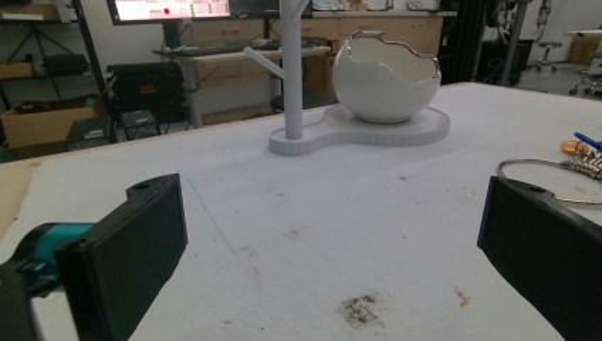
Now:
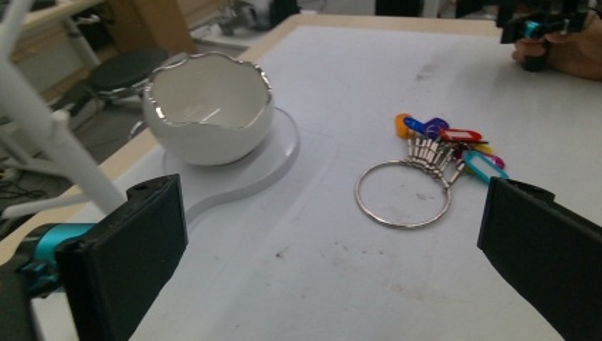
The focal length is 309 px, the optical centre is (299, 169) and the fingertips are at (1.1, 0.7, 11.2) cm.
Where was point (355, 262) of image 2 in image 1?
[482, 202]
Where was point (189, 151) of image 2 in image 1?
[357, 90]
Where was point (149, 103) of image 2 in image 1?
[344, 47]
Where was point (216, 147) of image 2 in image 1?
[380, 91]
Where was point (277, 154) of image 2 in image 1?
[424, 127]
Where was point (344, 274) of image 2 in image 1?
[466, 205]
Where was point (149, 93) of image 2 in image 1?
[348, 44]
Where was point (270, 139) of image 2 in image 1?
[421, 120]
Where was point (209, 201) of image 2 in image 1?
[353, 135]
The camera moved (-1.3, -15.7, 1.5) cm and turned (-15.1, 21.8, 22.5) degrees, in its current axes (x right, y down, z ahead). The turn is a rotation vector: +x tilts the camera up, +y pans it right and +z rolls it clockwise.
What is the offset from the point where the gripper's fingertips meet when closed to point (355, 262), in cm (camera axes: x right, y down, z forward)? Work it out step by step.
Match in image 1: (482, 202)
Lens distortion: small
Corrected for the turn = (482, 202) rotated by (15.1, -21.8, -22.5) degrees = (336, 78)
Parallax in y = 78 - 262 = -184 px
Pixels from centre = 78 - 169 = -91 px
Depth = (focal length * move down - pixels from centre * move ahead) / parallax = (309 * (-15.7) - (-91) * 1.5) / (-184) = (-4851.3 - (-136.5)) / (-184) = -4714.8 / (-184) = 25.6 cm
Right of the camera = (x - centre x) * depth / focal length = (355 - 299) * 25.6 / 309 = 4.6 cm
Down from the camera = (y - centre y) * depth / focal length = (262 - 169) * 25.6 / 309 = 7.7 cm
From the fingertips = (right, down, depth) - fingertips = (4.6, 7.7, 25.6) - (1.1, 0.7, 11.2) = (3.5, 7.0, 14.4) cm
Between the fingers? no
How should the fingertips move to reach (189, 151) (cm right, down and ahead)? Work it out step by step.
Match in image 1: (357, 90)
Lens distortion: small
Corrected for the turn = (357, 90) rotated by (15.1, -21.8, -22.5) degrees = (182, -2)
Parallax in y = -2 - 151 = -153 px
Pixels from centre = -2 - 169 = -171 px
Depth = (focal length * move down - pixels from centre * move ahead) / parallax = (309 * (-15.7) - (-171) * 1.5) / (-153) = (-4851.3 - (-256.5)) / (-153) = -4594.8 / (-153) = 30.0 cm
Right of the camera = (x - centre x) * depth / focal length = (189 - 299) * 30.0 / 309 = -10.7 cm
Down from the camera = (y - centre y) * depth / focal length = (151 - 169) * 30.0 / 309 = -1.7 cm
From the fingertips = (right, down, depth) - fingertips = (-10.7, -1.7, 30.0) - (1.1, 0.7, 11.2) = (-11.8, -2.4, 18.8) cm
Between the fingers? no
